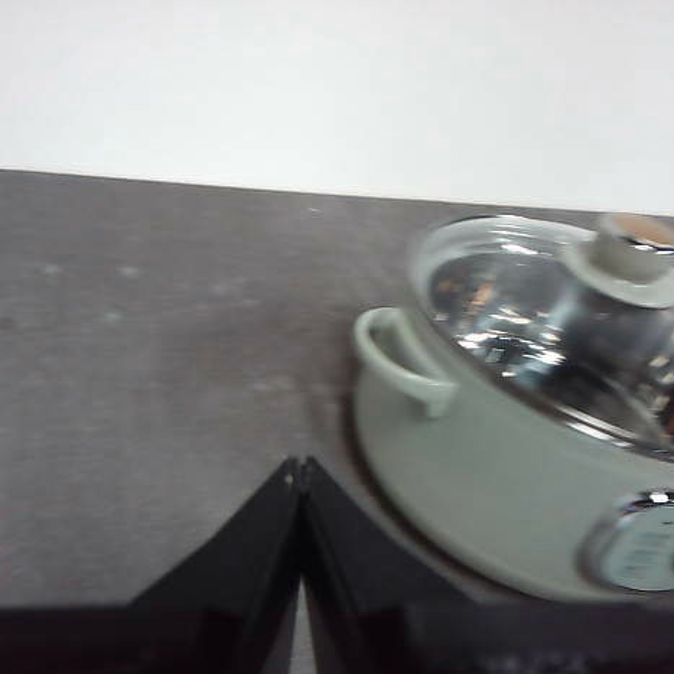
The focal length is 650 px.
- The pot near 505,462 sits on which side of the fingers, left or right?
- right
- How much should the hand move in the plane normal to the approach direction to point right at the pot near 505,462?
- right: 10.5cm; down: 10.0cm
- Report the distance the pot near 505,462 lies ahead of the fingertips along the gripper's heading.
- roughly 17.7cm
